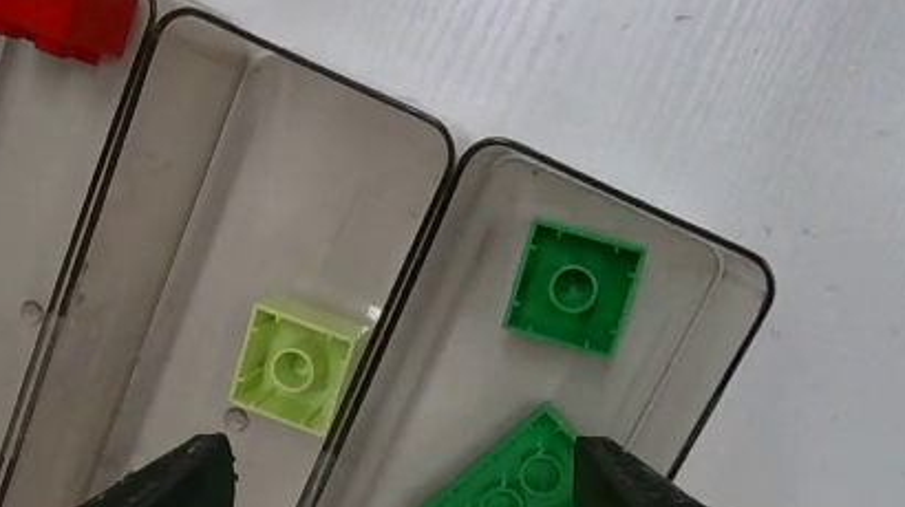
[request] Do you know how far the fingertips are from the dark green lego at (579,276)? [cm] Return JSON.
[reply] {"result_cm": 10.5}
